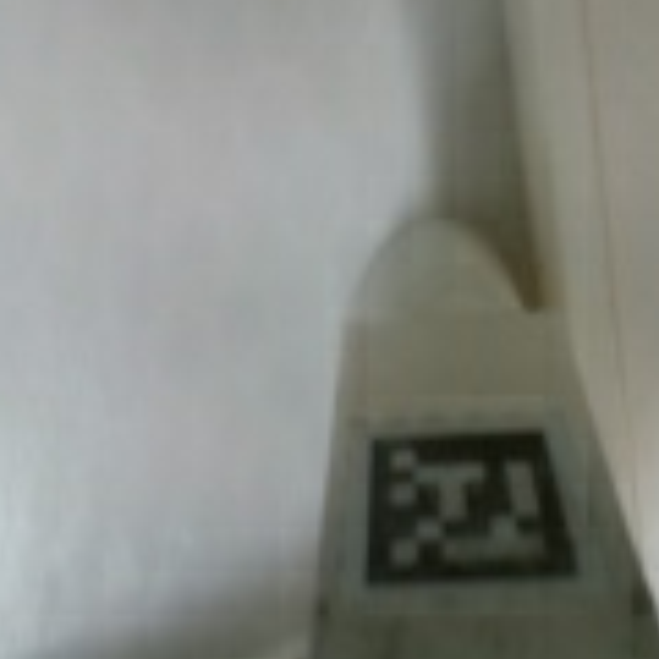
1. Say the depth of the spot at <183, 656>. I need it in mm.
~161 mm
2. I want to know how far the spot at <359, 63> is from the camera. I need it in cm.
~14.3 cm
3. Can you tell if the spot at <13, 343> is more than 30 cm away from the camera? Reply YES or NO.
NO
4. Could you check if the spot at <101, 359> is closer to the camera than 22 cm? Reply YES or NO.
YES
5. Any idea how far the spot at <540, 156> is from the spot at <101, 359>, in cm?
~7.6 cm
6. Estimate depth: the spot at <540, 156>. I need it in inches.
~4.9 in
